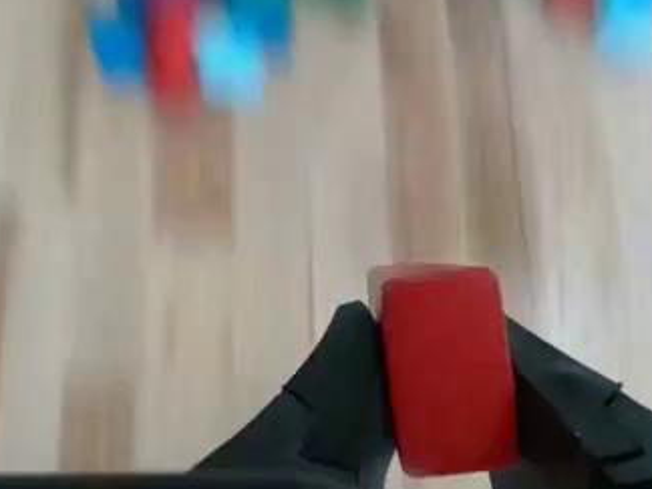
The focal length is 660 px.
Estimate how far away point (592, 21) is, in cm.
40.4
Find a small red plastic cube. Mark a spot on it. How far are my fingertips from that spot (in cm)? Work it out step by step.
Where the fingertips would meet: pixel (431, 337), depth ≈ 10.9 cm
Small red plastic cube: pixel (437, 367), depth ≈ 8.1 cm
Ahead = object depth - fingertip depth = 8.1 - 10.9 = -2.8 cm
Right of the fingertips ≈ -0.2 cm
Down from the fingertips ≈ -0.1 cm
Total distance = √(ahead² + right² + down²) = √((-2.8)² + (-0.2)² + (-0.1)²) = 2.8 cm
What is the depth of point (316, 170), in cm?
37.5
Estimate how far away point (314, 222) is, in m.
0.37
